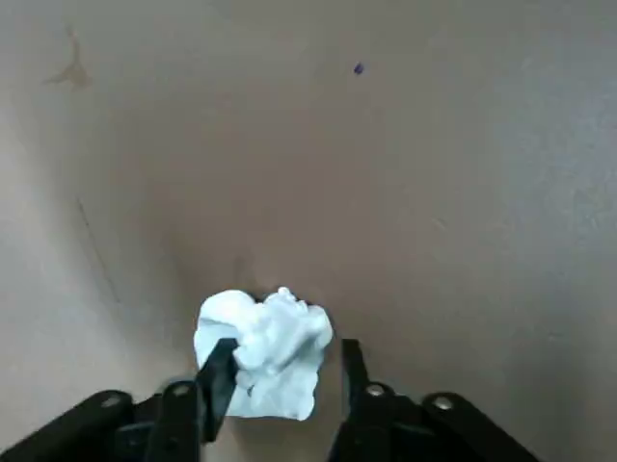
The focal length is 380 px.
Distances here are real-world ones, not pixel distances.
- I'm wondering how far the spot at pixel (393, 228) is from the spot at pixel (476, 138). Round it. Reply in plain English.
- Around 0.05 metres.
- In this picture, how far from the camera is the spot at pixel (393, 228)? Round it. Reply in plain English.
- It's about 0.15 metres away.
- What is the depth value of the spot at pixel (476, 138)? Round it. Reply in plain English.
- Close to 0.14 metres.
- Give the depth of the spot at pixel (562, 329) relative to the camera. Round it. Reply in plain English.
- Estimated at 0.17 metres.
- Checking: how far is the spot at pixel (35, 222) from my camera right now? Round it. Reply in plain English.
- Maybe 0.14 metres.
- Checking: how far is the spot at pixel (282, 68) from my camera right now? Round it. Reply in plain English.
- Maybe 0.13 metres.
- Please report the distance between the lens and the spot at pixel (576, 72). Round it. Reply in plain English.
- Looks like 0.13 metres.
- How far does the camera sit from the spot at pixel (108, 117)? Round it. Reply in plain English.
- Estimated at 0.13 metres.
